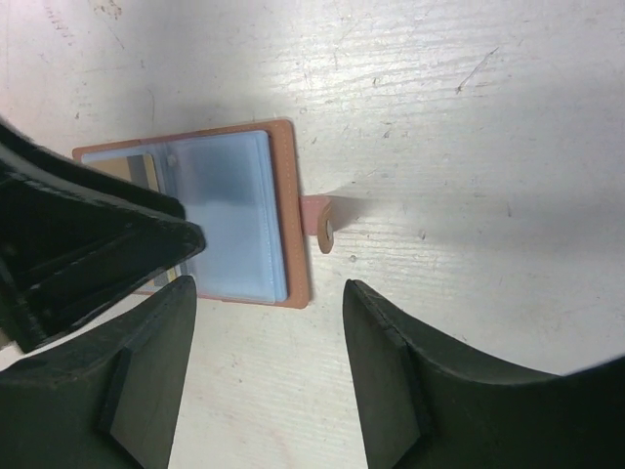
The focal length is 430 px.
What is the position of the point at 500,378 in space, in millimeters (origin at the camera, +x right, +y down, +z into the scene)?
(28, 21, 65)

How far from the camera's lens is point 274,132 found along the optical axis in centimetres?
22.3

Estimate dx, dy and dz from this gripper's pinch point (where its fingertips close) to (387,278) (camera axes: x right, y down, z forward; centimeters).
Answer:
(5.5, 0.5, 7.8)

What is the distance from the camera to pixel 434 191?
0.206 metres

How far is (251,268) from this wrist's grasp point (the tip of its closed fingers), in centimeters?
9.7

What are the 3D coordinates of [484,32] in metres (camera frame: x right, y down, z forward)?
(0.071, -0.084, 0.181)

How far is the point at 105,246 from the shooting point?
6.67 inches

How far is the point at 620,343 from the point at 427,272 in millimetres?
86

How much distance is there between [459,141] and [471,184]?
0.066 feet

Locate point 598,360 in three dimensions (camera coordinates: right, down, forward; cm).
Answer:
(12.9, 5.7, 20.2)

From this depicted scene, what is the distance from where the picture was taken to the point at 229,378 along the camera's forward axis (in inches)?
11.26

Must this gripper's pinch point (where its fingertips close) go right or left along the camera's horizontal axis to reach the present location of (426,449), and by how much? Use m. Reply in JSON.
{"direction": "right", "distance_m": 0.035}

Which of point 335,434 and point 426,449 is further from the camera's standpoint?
point 335,434

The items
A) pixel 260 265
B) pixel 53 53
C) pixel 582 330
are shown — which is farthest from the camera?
pixel 53 53

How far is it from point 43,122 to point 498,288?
305 mm

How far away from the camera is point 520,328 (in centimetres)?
21.0

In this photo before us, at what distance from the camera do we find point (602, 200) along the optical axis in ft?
0.604

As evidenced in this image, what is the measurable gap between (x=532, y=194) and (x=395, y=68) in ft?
0.269

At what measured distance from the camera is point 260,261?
0.240 m

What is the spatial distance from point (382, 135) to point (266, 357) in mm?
154

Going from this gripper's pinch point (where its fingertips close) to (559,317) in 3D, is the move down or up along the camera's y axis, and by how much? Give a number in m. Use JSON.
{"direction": "down", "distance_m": 0.020}

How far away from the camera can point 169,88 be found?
0.239 m

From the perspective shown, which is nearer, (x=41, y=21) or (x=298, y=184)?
(x=298, y=184)

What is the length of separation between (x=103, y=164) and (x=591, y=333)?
0.282m

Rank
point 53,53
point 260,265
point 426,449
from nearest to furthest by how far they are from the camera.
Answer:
point 426,449, point 260,265, point 53,53

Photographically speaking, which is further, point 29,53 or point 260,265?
point 29,53

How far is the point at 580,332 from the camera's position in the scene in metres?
0.201
